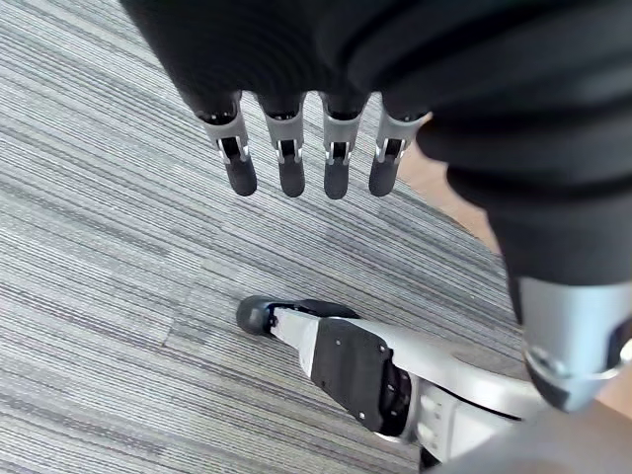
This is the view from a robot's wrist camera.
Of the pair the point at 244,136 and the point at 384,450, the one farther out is the point at 384,450.
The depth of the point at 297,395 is 452 millimeters.
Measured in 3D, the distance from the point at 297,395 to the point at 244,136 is 420 millimeters.
